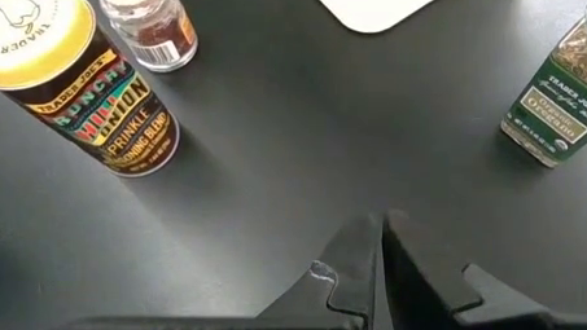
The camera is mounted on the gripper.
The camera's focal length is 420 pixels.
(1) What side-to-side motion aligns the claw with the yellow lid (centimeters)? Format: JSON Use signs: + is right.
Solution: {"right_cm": -12.9}
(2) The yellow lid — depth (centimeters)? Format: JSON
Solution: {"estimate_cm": 15.3}
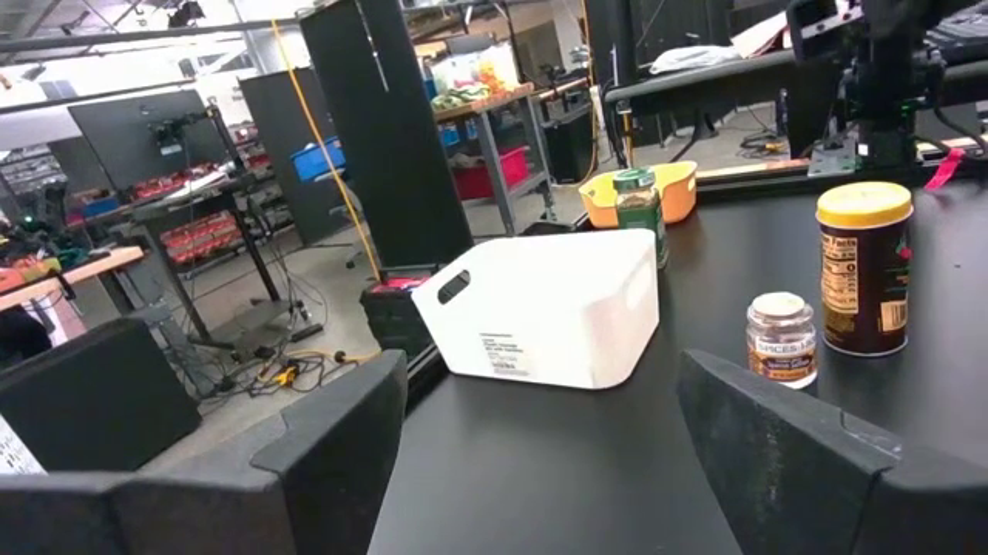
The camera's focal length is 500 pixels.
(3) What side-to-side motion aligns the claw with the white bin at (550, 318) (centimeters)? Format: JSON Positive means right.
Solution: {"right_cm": 2.7}
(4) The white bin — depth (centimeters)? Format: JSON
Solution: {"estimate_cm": 36.6}
